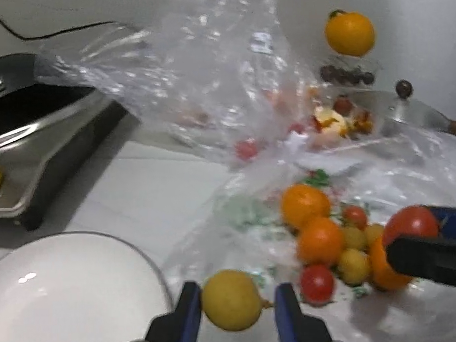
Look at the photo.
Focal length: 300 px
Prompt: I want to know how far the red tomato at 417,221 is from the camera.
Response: 118 mm

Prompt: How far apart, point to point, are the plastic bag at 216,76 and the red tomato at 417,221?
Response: 289 mm

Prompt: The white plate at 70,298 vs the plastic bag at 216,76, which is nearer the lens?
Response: The white plate

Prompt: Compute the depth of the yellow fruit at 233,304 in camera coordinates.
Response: 111 mm

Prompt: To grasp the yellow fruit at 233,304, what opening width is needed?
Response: 23 mm

